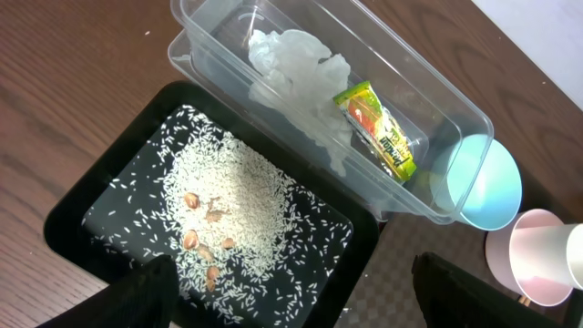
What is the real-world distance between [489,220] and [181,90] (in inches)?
15.82

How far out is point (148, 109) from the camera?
278mm

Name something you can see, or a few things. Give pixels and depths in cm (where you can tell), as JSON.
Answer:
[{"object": "napkin", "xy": [296, 63], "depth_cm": 33.6}, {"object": "wrapper", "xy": [383, 132], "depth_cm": 36.5}, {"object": "clear tub", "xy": [437, 87]}]

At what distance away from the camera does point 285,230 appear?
1.085 ft

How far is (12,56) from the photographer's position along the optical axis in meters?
0.284

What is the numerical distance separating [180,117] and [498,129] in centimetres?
46.4

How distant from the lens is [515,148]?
0.462 meters

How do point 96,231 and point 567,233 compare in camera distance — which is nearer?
point 96,231

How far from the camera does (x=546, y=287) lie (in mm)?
379

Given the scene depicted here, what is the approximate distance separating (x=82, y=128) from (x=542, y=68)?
0.695m

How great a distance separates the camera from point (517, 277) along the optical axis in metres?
0.376

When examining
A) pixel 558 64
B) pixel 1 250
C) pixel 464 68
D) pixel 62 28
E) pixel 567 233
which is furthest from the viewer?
pixel 558 64

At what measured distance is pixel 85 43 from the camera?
0.998 ft

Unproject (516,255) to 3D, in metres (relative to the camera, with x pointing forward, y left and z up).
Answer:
(0.381, -0.289, -0.118)

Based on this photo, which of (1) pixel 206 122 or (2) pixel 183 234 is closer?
(2) pixel 183 234

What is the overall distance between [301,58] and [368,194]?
17.2 cm

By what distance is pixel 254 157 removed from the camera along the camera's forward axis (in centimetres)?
33.3

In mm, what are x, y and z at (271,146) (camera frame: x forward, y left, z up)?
(334, 26, 21)
